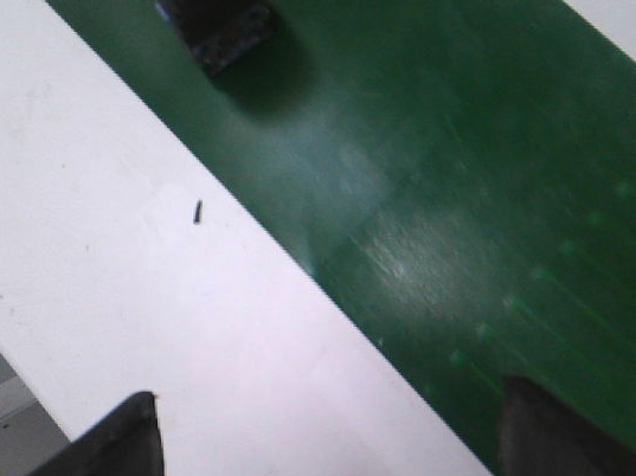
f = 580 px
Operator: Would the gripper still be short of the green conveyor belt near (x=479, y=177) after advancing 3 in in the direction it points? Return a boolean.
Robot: true
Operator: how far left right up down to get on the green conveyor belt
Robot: right: 2.4 in, up: 1.0 in
